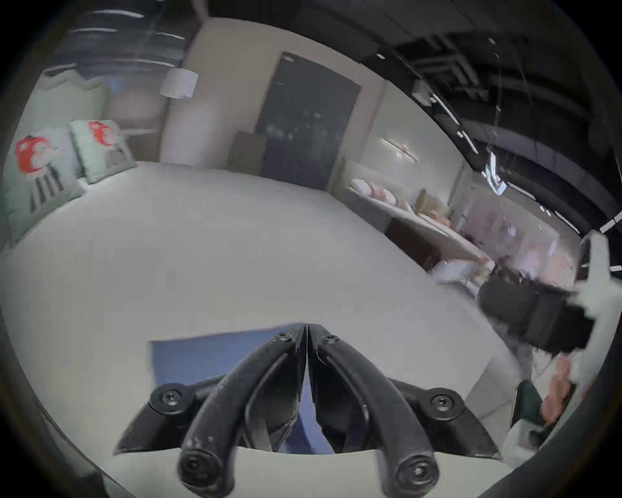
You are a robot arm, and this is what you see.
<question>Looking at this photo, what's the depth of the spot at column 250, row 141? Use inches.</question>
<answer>approx. 65.3 inches</answer>
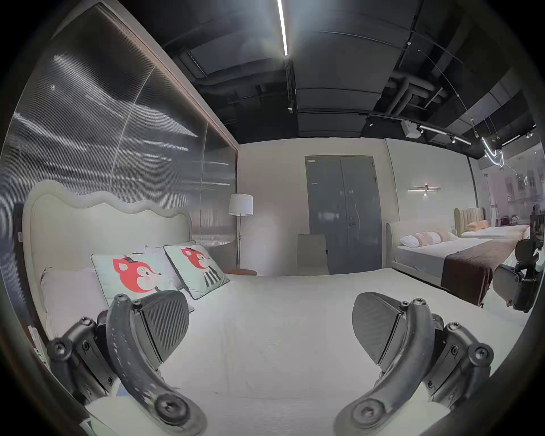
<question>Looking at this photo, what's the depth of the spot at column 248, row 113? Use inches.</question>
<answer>approx. 130.9 inches</answer>
